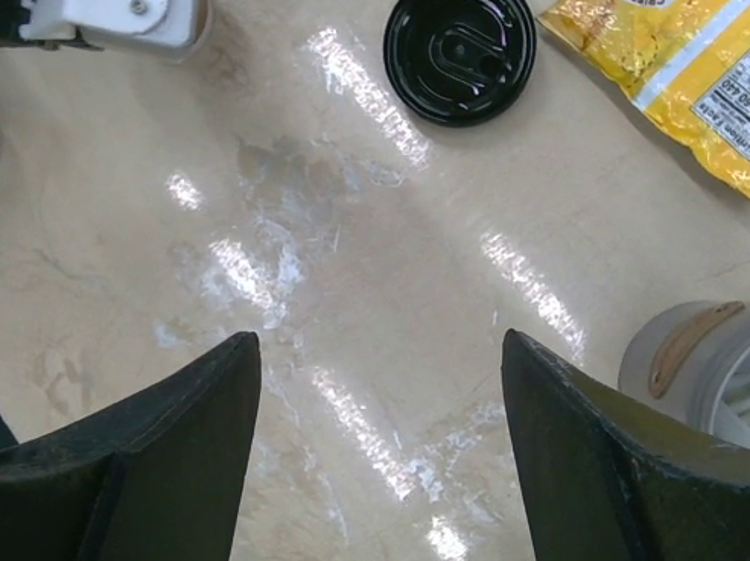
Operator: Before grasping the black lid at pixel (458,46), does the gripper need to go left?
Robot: no
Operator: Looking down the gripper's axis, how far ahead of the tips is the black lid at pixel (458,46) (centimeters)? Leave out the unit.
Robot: 25.8
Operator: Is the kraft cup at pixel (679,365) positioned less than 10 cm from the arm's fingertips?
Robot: no
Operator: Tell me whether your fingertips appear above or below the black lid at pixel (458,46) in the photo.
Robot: below
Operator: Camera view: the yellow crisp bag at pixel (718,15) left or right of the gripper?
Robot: right
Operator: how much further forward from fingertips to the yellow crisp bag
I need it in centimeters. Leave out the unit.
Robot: 24.3
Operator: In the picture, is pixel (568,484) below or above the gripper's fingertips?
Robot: below
